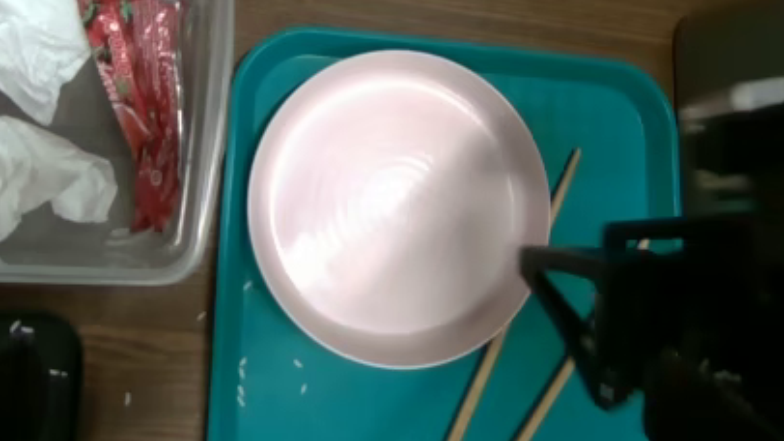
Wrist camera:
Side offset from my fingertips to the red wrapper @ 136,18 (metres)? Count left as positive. 0.11
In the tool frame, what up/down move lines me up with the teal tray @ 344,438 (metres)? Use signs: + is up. -0.24
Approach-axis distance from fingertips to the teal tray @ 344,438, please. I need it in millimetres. 179
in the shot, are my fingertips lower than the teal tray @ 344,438 no
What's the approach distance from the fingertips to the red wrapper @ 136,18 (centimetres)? 26
